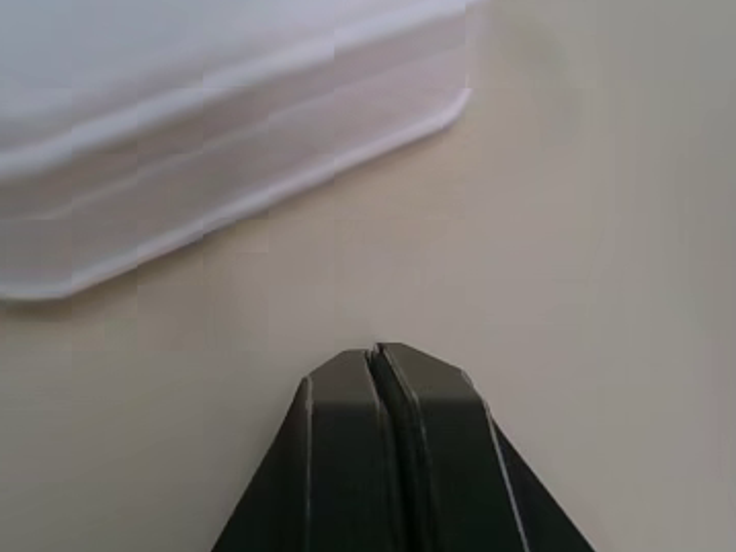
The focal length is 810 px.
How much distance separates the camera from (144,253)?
0.097m

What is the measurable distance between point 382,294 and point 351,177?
0.062ft

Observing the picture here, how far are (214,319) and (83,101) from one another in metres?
0.033

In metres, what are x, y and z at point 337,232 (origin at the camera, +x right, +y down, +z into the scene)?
(-0.004, -0.006, 0.109)

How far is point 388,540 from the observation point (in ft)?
0.197

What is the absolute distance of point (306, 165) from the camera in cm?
10.4

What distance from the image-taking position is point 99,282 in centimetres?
9.8

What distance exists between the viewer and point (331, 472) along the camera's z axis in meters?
0.065

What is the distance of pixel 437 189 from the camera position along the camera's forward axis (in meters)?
0.115

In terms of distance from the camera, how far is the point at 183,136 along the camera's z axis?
0.086m

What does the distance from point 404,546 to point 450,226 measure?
0.193ft

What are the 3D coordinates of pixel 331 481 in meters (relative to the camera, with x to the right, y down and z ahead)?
(-0.003, 0.016, 0.064)

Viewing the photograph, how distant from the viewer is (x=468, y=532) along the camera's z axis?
0.060 m

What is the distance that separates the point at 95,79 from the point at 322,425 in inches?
1.59

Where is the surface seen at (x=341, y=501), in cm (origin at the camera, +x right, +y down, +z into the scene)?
(-0.2, 1.8, 6.2)

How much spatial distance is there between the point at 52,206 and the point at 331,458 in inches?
1.60

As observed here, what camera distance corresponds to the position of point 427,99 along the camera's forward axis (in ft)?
0.366

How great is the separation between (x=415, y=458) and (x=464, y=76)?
0.066m
